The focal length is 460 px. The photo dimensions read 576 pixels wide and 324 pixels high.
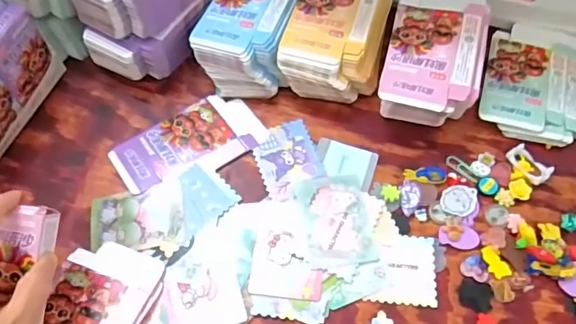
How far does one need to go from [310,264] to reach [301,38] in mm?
229

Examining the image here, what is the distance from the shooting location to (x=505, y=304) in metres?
0.40

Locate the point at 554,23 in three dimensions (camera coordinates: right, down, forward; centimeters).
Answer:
(30.8, -16.1, 53.8)

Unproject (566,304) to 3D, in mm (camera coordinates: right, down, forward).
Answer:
(241, 124, 402)

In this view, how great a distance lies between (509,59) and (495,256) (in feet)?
0.75

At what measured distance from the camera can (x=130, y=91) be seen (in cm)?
52.2

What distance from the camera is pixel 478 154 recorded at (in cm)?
47.4

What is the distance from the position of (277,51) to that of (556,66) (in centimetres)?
30.8

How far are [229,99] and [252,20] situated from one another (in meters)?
0.09

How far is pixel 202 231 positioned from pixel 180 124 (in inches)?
4.97

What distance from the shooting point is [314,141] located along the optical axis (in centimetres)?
48.6

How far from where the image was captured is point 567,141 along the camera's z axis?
0.47 meters

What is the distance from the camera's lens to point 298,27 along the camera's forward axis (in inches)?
19.13

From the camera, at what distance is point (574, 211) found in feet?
1.45

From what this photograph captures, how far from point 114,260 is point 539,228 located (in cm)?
39.4

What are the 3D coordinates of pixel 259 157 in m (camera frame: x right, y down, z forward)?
(-0.029, -0.004, 0.476)

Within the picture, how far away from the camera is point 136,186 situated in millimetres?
457

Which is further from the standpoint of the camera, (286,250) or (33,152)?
(33,152)

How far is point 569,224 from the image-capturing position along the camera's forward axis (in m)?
0.44

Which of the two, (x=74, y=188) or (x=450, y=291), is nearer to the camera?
(x=450, y=291)

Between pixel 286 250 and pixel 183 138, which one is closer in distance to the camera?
pixel 286 250
